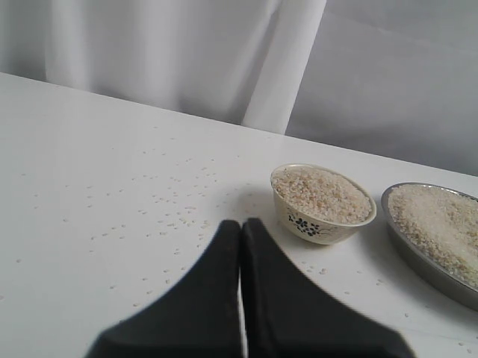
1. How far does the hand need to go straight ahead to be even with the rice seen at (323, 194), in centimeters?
30.2 cm.
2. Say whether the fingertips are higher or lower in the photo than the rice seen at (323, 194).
Lower.
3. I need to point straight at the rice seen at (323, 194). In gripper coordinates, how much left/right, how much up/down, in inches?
Right 4.0 in, down 4.7 in.
